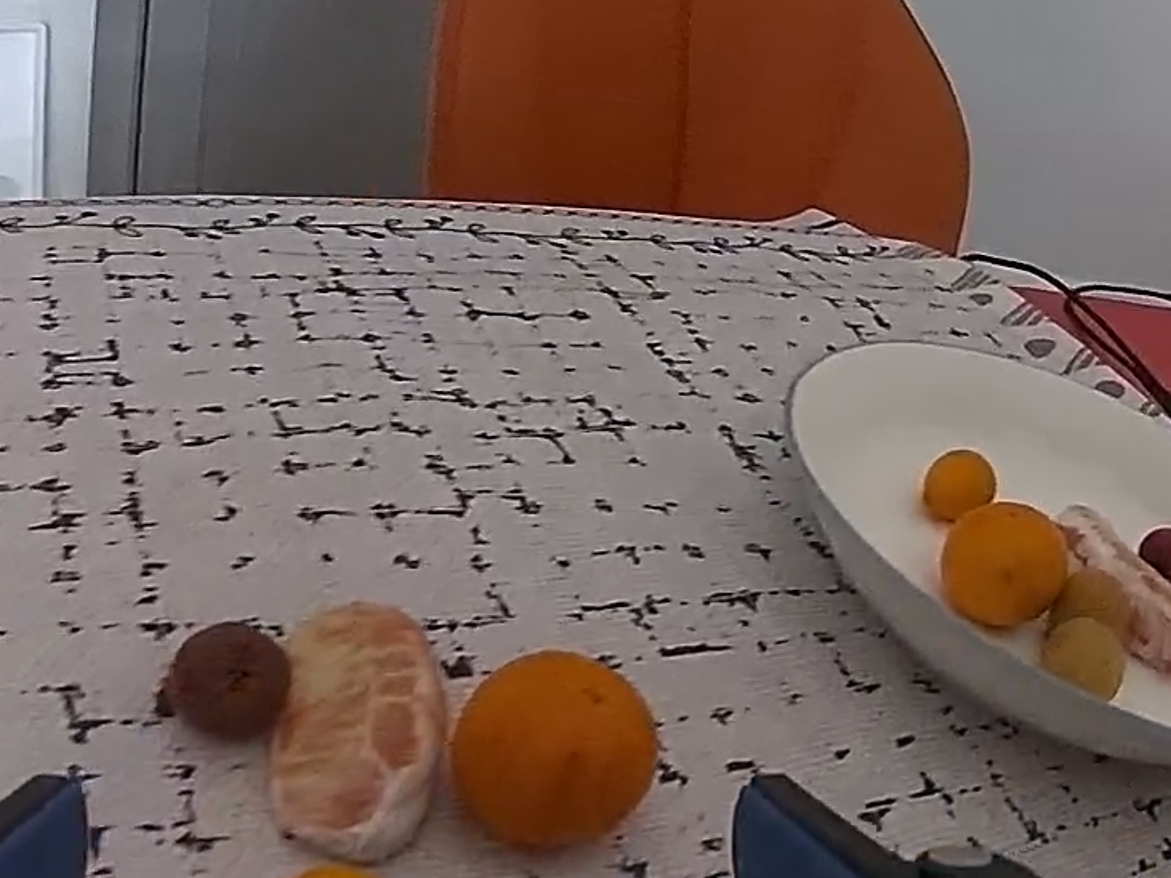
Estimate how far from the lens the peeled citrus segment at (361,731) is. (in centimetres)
roughly 24.5 centimetres

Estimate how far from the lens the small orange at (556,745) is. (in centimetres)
roughly 23.2 centimetres

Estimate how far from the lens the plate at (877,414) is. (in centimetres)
roughly 38.3 centimetres

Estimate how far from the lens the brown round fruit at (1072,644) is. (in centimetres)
roughly 29.1 centimetres

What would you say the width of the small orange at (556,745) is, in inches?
roughly 1.6 inches

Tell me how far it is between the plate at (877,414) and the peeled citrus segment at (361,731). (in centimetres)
roughly 23.1 centimetres

